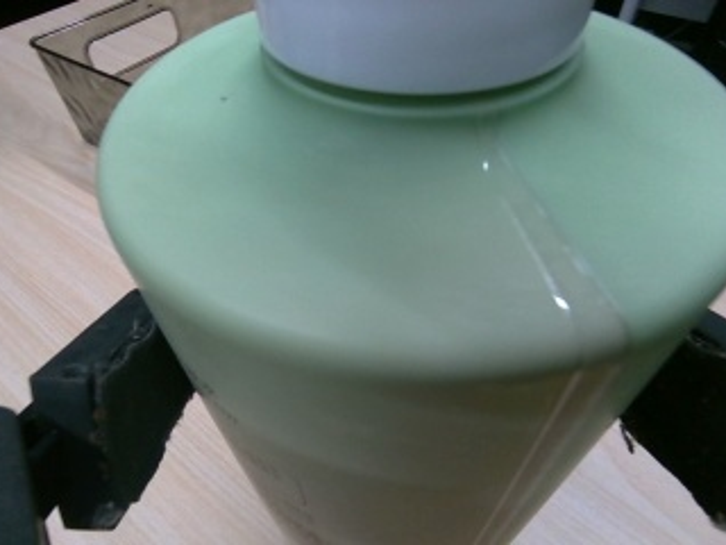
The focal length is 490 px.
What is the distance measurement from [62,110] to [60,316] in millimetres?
237

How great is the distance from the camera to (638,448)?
21.7 centimetres

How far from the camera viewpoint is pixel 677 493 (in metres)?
0.205

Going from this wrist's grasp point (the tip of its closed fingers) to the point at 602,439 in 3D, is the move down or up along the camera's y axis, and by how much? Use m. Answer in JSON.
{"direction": "down", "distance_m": 0.066}

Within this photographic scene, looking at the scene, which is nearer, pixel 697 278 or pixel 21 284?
pixel 697 278

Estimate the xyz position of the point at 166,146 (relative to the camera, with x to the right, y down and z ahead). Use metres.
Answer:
(-0.024, -0.015, 0.059)

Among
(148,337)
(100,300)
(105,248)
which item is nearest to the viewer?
(148,337)

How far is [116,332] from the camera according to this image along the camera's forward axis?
7.3 centimetres

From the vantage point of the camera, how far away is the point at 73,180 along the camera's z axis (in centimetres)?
34.6

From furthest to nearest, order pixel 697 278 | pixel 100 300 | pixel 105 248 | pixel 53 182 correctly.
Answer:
pixel 53 182 → pixel 105 248 → pixel 100 300 → pixel 697 278

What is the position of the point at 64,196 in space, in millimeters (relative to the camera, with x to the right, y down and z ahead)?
(-205, -52, 334)

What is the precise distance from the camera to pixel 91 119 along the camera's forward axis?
0.338 m

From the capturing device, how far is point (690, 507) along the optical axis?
202 mm

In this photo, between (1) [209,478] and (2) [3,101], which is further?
(2) [3,101]

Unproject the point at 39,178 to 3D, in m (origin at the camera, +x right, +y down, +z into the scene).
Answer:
(-0.233, -0.068, 0.349)

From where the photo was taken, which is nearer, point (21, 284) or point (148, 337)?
point (148, 337)

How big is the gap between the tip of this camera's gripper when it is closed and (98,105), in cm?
29.4

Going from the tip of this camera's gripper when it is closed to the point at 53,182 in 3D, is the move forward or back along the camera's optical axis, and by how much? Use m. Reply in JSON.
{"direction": "forward", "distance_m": 0.232}

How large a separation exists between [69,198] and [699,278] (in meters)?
0.372

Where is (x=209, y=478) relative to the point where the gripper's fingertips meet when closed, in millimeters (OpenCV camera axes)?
(-72, 79, 95)

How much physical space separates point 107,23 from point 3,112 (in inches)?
5.60

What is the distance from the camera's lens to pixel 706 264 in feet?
0.158

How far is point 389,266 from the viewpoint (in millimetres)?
47

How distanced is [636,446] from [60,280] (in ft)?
1.026

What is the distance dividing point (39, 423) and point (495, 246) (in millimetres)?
63

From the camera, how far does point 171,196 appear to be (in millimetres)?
54

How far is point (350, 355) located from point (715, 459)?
0.061m
